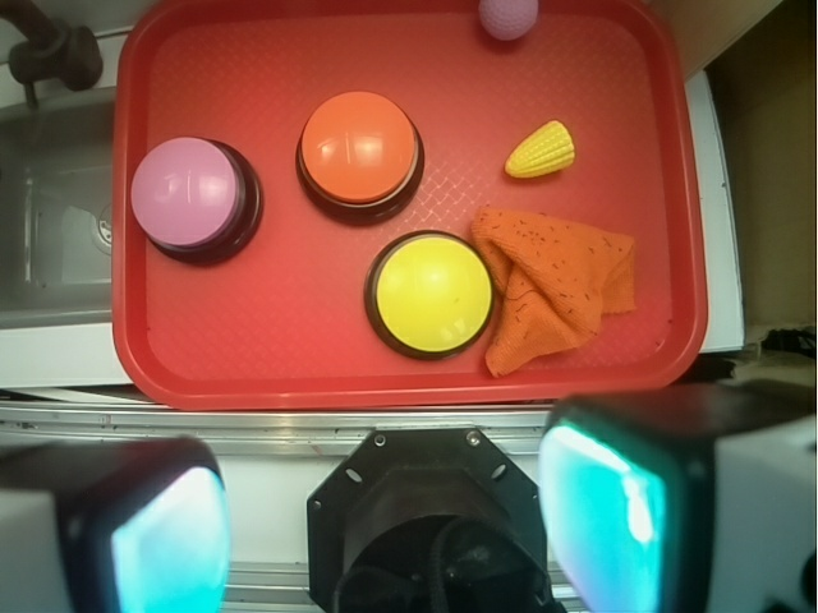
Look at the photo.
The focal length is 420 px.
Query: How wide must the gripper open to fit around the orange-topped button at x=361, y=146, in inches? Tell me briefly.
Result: It's about 3.0 inches across.
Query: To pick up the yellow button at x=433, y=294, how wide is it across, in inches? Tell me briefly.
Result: 3.2 inches
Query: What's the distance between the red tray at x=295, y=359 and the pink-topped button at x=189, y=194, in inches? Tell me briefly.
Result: 4.9 inches
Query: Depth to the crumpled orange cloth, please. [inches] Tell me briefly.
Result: 10.0 inches from the camera.
